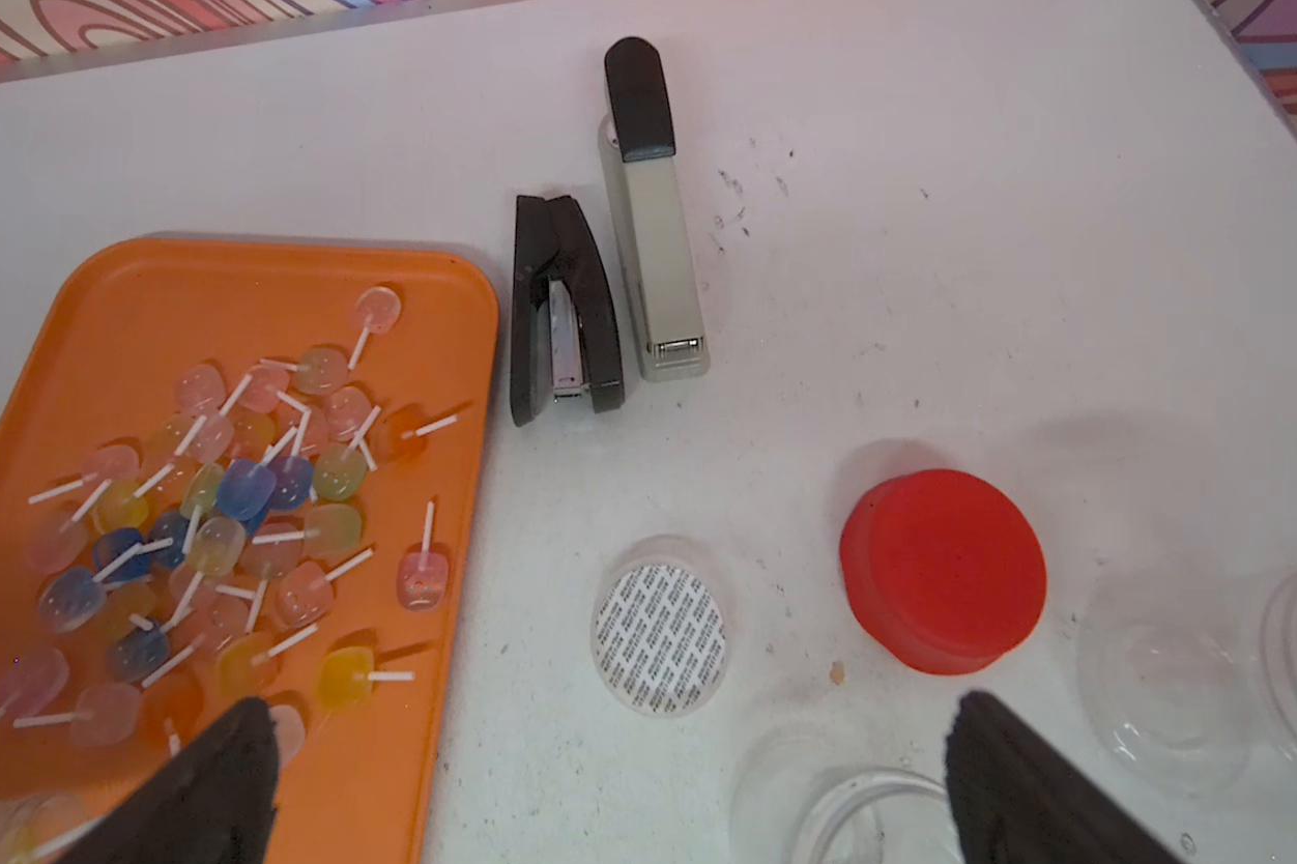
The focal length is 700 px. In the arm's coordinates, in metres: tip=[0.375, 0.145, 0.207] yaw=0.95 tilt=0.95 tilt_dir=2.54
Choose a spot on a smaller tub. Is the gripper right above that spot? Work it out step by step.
Smaller tub: pixel (841, 835)
Spot straight below the gripper: (638, 736)
Gap right in the image ≈ 0.073 m
Gap up in the image ≈ -0.029 m
Image right, in the arm's axes = (cos(yaw), sin(yaw)) = (cos(0.95), sin(0.95)) = (0.582, 0.813)
Image up, in the arm's axes = (-sin(yaw), cos(yaw)) = (-0.813, 0.582)
Move = gap right * image right + gap up * image up = 0.073 * (0.582, 0.813) + (-0.029) * (-0.813, 0.582) = (0.066, 0.042) m
Target = tip + move = (0.375, 0.145) + (0.066, 0.042) = (0.441, 0.187) m
Length of the move = sqrt(0.066^2 + 0.042^2) = 0.078 m
Lined up (within 0.02 m)? 0.078 >= 0.02, so no
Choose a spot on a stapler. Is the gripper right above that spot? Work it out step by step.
Stapler: pixel (565, 316)
Spot straight below the gripper: (638, 736)
Gap right in the image ≈ -0.032 m
Gap up in the image ≈ 0.158 m
Image right, in the arm's axes = (cos(yaw), sin(yaw)) = (cos(0.95), sin(0.95)) = (0.582, 0.813)
Image up, in the arm's axes = (-sin(yaw), cos(yaw)) = (-0.813, 0.582)
Move = gap right * image right + gap up * image up = -0.032 * (0.582, 0.813) + 0.158 * (-0.813, 0.582) = (-0.147, 0.066) m
Target = tip + move = (0.375, 0.145) + (-0.147, 0.066) = (0.228, 0.211) m
Length of the move = sqrt((-0.147)^2 + 0.066^2) = 0.161 m
Lined up (within 0.02 m)? 0.161 >= 0.02, so no
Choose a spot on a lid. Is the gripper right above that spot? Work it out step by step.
Lid: pixel (941, 569)
Spot straight below the gripper: (638, 736)
Gap right in the image ≈ 0.114 m
Gap up in the image ≈ 0.052 m
Image right, in the arm's axes = (cos(yaw), sin(yaw)) = (cos(0.95), sin(0.95)) = (0.582, 0.813)
Image up, in the arm's axes = (-sin(yaw), cos(yaw)) = (-0.813, 0.582)
Move = gap right * image right + gap up * image up = 0.114 * (0.582, 0.813) + 0.052 * (-0.813, 0.582) = (0.024, 0.123) m
Target = tip + move = (0.375, 0.145) + (0.024, 0.123) = (0.399, 0.268) m
Length of the move = sqrt(0.024^2 + 0.123^2) = 0.125 m
Lined up (within 0.02 m)? 0.125 >= 0.02, so no
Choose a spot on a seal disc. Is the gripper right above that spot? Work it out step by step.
Seal disc: pixel (661, 624)
Spot straight below the gripper: (638, 736)
Gap right in the image ≈ 0.010 m
Gap up in the image ≈ 0.038 m
Image right, in the arm's axes = (cos(yaw), sin(yaw)) = (cos(0.95), sin(0.95)) = (0.582, 0.813)
Image up, in the arm's axes = (-sin(yaw), cos(yaw)) = (-0.813, 0.582)
Move = gap right * image right + gap up * image up = 0.010 * (0.582, 0.813) + 0.038 * (-0.813, 0.582) = (-0.025, 0.030) m
Target = tip + move = (0.375, 0.145) + (-0.025, 0.030) = (0.350, 0.175) m
Length of the move = sqrt((-0.025)^2 + 0.030^2) = 0.039 m
Lined up (within 0.02 m)? 0.039 >= 0.02, so no
